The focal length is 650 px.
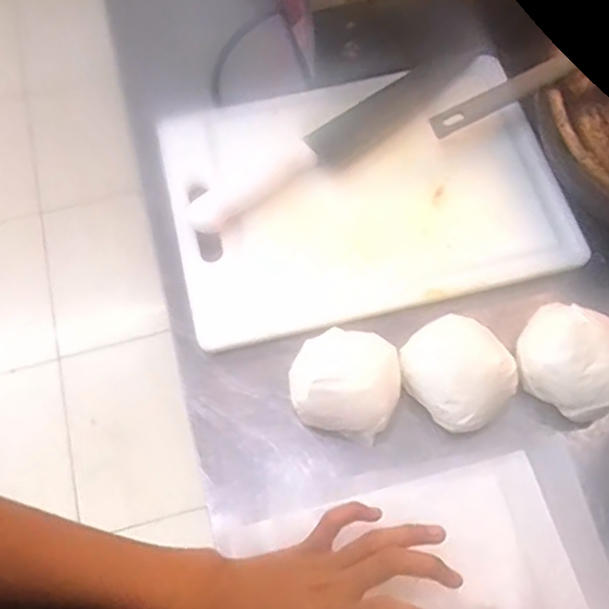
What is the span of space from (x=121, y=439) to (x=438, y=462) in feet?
3.167

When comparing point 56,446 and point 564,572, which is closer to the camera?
point 564,572

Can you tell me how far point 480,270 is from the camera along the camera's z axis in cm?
55.8

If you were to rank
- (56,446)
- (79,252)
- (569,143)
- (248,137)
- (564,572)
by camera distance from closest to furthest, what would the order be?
(564,572)
(569,143)
(248,137)
(56,446)
(79,252)

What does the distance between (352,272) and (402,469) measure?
6.63 inches

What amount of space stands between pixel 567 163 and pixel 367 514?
1.100ft

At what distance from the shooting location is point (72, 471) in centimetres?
130.0

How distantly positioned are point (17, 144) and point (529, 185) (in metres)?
1.336

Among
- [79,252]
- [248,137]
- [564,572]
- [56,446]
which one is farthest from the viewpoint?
[79,252]

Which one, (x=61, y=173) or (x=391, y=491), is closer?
(x=391, y=491)

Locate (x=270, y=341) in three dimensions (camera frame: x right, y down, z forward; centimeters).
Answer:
(-2.9, 3.2, 55.2)

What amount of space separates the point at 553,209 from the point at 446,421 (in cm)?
22.4

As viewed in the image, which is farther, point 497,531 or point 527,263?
point 527,263

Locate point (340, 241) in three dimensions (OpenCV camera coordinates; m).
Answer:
(0.032, -0.056, 0.573)

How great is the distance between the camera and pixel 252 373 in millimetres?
544

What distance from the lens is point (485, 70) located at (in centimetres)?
64.8

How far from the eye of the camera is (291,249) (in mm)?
568

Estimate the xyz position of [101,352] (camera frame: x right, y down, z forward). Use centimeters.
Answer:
(-43.4, 10.2, 139.7)

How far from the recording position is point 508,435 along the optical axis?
51.8 cm

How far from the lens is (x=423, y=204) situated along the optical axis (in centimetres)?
58.7

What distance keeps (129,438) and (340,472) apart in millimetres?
924

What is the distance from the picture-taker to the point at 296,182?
0.594 meters

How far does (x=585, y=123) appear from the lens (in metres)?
0.577
